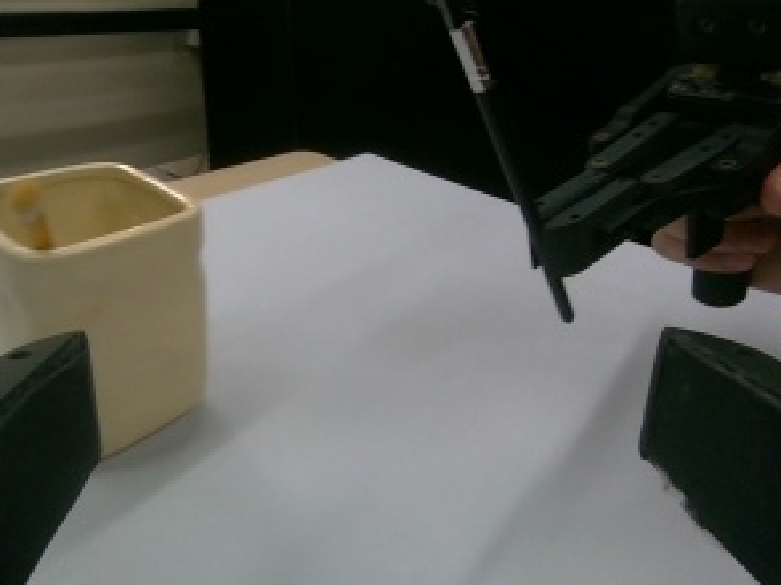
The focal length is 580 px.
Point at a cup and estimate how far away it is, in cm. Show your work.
Location: (70, 230)
Endpoints: (65, 168), (125, 446)
Size in the image = sqrt((125 - 65)**2 + (446 - 168)**2) = 284 px
Actual size ~ 13.2 cm
Depth = focal length * actual size / size in the image = 580 * 13.2 / 284 = 27.0 cm
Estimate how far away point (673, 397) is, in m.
0.077
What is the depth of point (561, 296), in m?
0.223
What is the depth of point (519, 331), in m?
0.383
